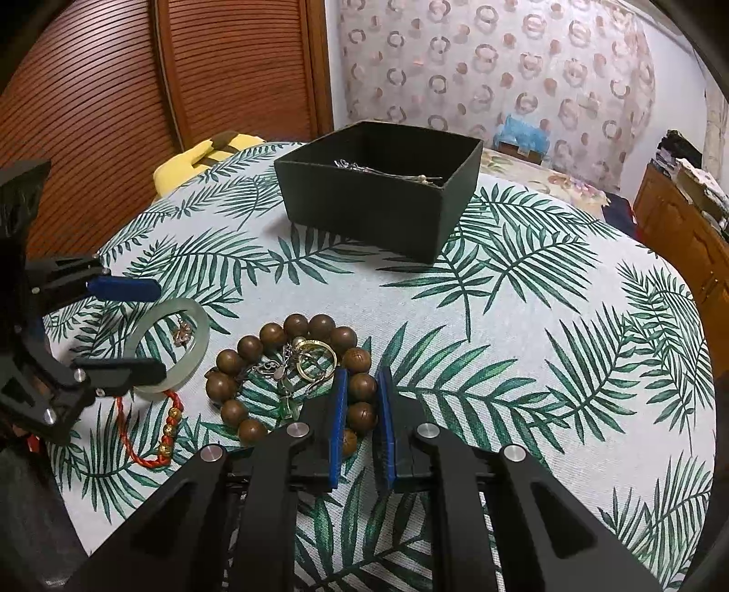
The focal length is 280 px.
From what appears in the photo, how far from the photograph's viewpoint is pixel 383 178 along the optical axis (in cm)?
14.7

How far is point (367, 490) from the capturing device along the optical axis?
0.10m

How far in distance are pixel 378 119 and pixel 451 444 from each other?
2.34 m

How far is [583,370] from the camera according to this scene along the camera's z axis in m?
0.12

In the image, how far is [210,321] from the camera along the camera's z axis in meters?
0.16

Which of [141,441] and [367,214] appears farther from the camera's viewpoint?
[367,214]

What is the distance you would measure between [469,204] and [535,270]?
0.09 meters

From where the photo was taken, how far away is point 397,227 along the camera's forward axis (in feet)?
0.55

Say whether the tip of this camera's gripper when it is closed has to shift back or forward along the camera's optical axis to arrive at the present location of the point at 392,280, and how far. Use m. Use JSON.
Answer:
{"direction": "forward", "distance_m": 0.042}

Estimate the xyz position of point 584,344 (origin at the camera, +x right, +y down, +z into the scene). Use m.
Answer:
(0.134, 0.023, 0.130)

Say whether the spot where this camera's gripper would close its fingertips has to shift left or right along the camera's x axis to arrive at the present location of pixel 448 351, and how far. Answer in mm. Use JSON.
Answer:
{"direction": "right", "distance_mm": 42}

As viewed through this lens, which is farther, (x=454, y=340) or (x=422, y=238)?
(x=422, y=238)

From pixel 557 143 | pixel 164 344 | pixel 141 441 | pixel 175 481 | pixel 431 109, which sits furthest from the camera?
pixel 431 109

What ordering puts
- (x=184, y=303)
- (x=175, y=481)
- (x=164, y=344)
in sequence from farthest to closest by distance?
(x=184, y=303)
(x=164, y=344)
(x=175, y=481)

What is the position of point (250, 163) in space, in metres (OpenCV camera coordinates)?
(-0.159, -0.203, 0.338)

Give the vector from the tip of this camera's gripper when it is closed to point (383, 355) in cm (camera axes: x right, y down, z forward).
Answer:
(0.9, -1.2, 0.9)

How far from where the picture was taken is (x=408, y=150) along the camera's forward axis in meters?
0.24

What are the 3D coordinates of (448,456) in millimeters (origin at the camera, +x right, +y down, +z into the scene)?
(23, 41, 66)

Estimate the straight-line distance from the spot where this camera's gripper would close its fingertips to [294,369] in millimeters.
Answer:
37

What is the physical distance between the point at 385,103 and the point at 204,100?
1561 millimetres

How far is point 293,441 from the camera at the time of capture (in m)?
0.07

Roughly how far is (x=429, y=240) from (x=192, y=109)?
96.1cm

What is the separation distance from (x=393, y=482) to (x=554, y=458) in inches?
3.47

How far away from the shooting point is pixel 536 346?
0.13m

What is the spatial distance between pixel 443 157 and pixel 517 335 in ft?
0.57

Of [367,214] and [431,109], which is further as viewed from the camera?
[431,109]

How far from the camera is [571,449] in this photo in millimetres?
94
